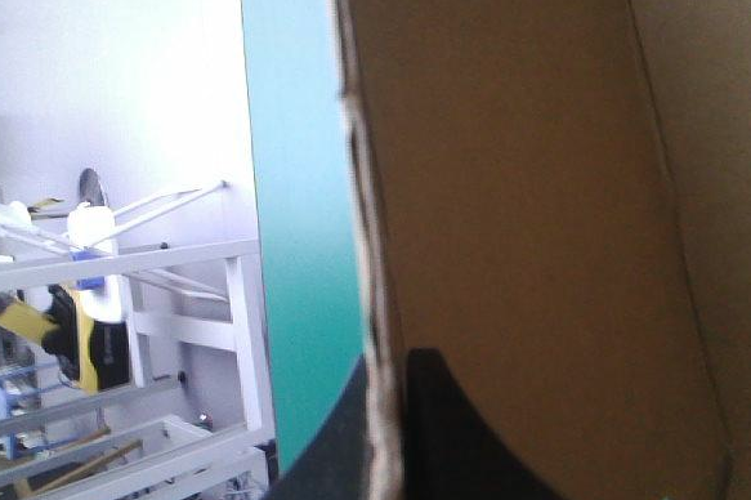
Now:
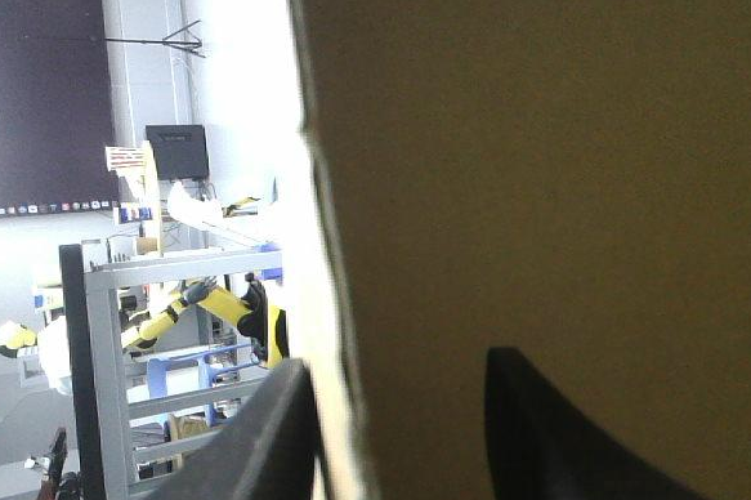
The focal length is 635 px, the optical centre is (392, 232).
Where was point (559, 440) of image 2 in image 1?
on the gripper
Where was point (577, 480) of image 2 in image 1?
on the gripper
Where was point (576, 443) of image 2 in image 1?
on the gripper
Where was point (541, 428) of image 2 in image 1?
on the gripper
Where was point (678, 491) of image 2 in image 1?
on the gripper
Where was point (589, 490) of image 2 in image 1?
on the gripper
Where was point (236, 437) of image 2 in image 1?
on the gripper
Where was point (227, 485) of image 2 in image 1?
on the gripper
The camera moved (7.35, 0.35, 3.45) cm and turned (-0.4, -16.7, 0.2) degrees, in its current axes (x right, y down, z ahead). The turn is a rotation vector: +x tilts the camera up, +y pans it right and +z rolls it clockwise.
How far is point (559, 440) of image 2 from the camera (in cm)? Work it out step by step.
Same point in image 1: it moves with the camera, so can't triangulate
Estimated depth ≈ 8.4 cm
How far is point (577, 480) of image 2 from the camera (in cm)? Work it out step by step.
Same point in image 1: it moves with the camera, so can't triangulate
Estimated depth ≈ 7.4 cm
